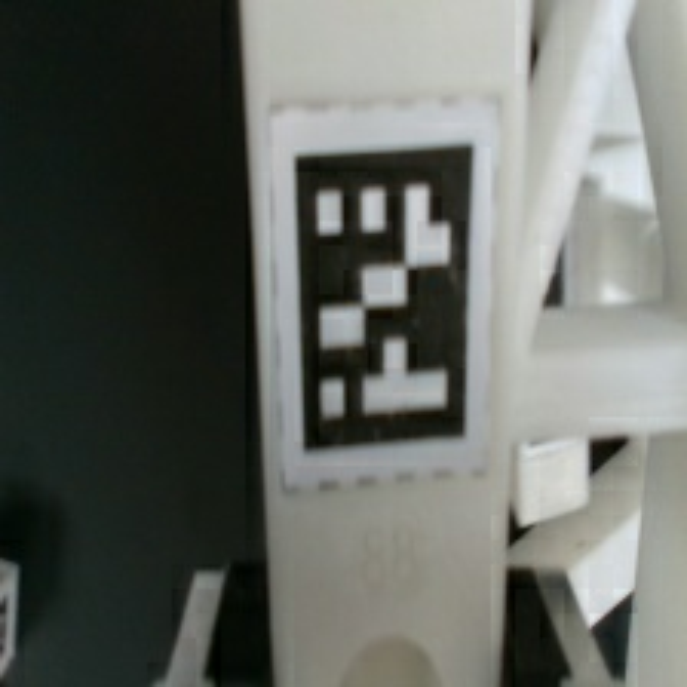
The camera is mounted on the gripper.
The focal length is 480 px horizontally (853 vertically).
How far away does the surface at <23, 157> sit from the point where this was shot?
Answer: roughly 221 mm
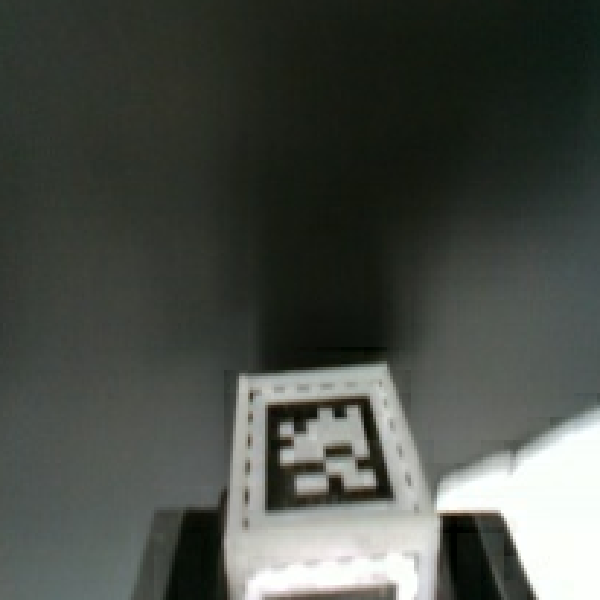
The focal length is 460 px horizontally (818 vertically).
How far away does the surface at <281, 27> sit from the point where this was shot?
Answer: roughly 90 mm
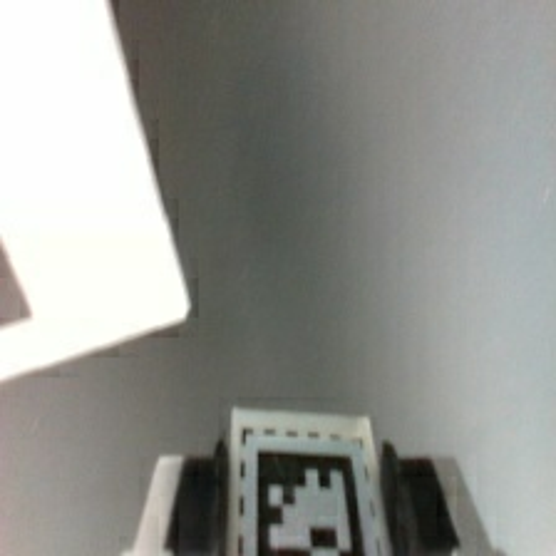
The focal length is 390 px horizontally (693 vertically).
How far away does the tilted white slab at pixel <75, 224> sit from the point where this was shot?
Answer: roughly 127 mm
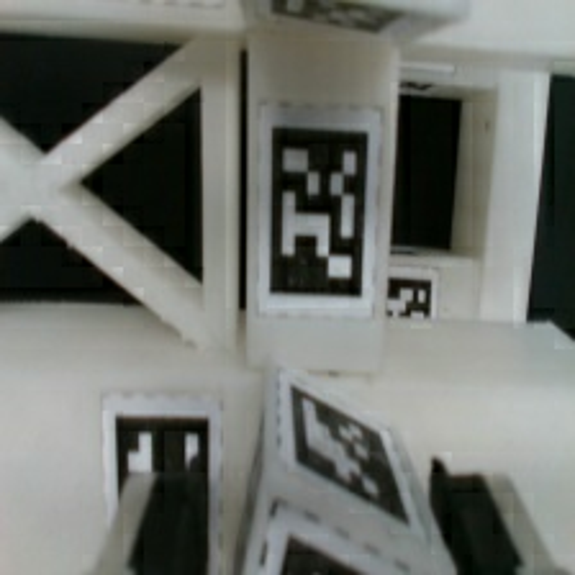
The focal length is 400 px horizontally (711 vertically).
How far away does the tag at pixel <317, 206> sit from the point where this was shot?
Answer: roughly 87 mm
